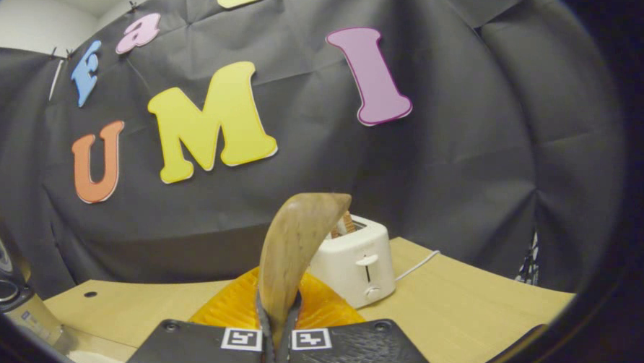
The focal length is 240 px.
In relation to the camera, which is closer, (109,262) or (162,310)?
(162,310)

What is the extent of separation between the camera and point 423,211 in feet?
2.003

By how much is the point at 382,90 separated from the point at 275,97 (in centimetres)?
27.5

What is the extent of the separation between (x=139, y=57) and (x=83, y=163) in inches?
20.37

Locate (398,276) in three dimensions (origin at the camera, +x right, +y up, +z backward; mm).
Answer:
(172, -225, -454)

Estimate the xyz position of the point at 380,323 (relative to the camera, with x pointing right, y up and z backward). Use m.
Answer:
(0.026, -0.062, -0.076)

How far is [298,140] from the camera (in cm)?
56.2

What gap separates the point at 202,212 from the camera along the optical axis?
1.858ft

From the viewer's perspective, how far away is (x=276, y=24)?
1.844ft

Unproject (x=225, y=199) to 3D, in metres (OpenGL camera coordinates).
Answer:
(-0.243, -0.051, -0.568)

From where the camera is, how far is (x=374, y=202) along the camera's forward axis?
60.3cm

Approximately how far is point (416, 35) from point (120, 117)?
1.017 meters

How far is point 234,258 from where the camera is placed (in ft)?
1.905

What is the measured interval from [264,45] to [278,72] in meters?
0.120

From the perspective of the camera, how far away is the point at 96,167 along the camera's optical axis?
552 millimetres

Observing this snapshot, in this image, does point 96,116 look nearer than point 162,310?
No

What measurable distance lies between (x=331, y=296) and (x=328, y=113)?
20.47 inches

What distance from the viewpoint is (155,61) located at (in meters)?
0.568

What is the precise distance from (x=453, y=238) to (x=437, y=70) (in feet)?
1.771

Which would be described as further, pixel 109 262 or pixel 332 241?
pixel 109 262

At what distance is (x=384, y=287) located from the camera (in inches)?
13.95
